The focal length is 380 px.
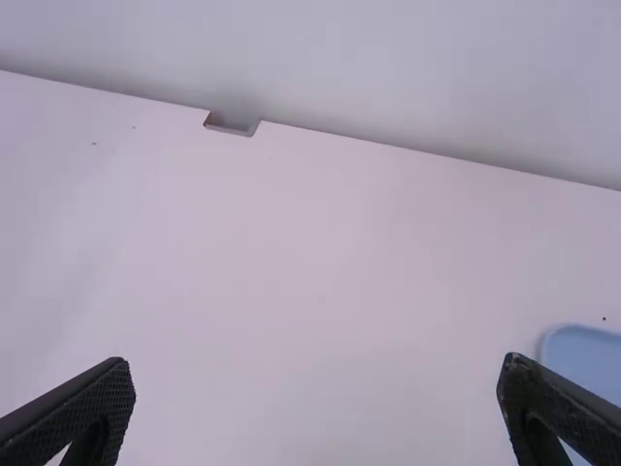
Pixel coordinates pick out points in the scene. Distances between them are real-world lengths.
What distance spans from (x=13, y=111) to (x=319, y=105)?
14.91 inches

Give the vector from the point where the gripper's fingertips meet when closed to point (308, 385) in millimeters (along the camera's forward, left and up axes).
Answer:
(207, 4, -83)

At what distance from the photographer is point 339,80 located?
1.372ft

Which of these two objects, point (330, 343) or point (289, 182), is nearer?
point (330, 343)

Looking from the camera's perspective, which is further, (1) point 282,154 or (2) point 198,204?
(1) point 282,154

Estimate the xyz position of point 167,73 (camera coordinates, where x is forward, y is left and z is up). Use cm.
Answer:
(47.3, 18.1, 20.6)

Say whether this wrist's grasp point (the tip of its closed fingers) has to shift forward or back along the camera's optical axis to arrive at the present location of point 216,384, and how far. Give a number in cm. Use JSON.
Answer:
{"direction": "forward", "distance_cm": 20.7}

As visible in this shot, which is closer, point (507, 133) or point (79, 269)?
point (79, 269)

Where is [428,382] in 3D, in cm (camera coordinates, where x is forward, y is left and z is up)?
(30.5, -9.4, -11.6)

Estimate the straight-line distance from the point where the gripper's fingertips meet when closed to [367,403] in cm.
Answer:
22.6

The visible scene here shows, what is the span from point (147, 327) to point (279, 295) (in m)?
0.117

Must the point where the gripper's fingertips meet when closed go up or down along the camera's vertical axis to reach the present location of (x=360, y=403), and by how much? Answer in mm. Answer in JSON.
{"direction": "down", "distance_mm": 94}

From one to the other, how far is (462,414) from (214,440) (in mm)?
190

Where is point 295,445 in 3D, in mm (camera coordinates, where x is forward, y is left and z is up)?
(280, 12, -154)

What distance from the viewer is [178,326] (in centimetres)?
32.6

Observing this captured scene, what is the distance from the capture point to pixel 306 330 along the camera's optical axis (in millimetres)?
326

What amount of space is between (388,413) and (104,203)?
340 mm

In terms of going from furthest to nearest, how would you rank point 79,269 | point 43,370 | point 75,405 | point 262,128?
point 262,128
point 79,269
point 43,370
point 75,405

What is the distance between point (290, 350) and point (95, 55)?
44.7 cm

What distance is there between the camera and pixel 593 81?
348mm

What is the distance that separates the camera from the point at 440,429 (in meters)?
0.287

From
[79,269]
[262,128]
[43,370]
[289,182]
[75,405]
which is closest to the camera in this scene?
[75,405]

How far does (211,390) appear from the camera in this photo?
299mm

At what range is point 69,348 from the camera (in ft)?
1.031

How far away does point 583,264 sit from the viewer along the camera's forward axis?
0.364 metres

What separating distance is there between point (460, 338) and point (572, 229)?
180 millimetres

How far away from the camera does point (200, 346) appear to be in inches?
12.50
